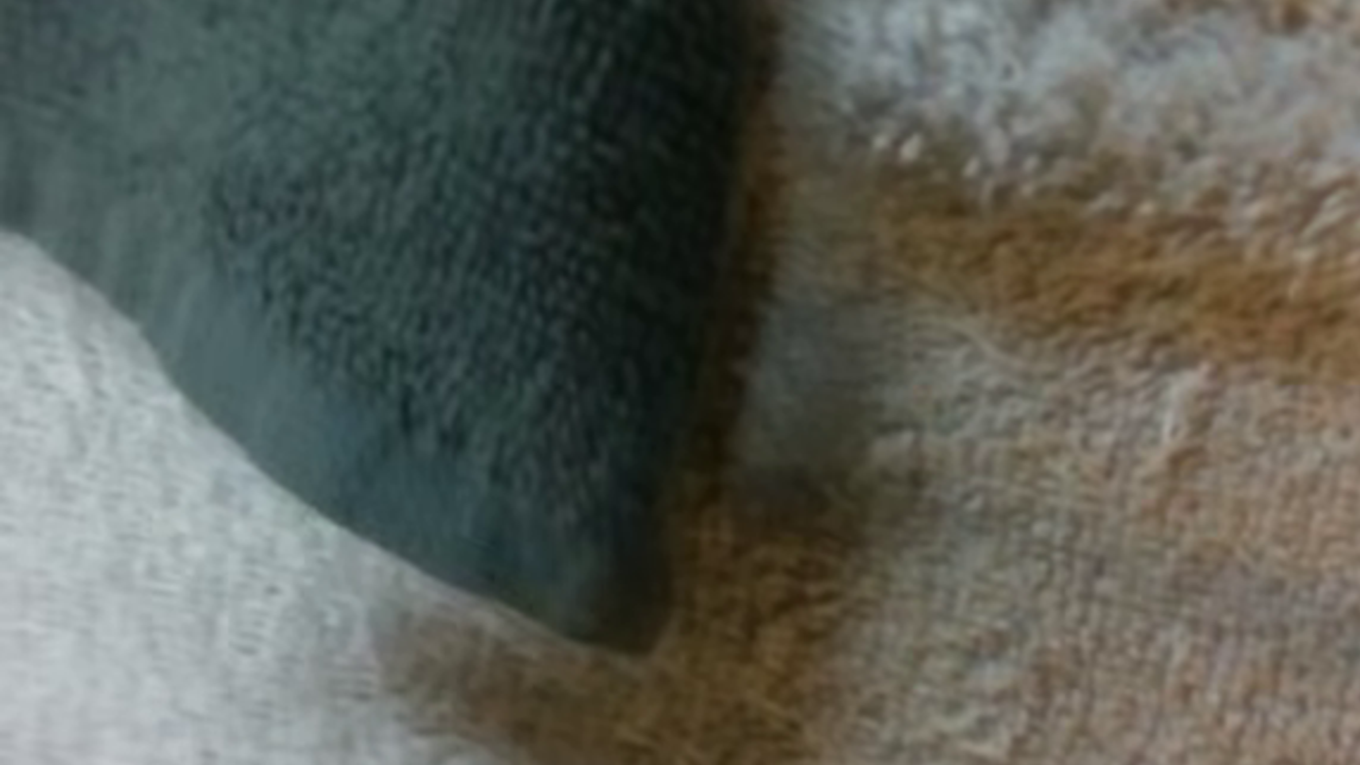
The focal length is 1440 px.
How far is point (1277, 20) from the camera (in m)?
0.138
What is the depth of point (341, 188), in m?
0.143
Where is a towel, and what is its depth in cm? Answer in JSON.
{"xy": [355, 217], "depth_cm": 14.1}
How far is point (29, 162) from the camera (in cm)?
15.2
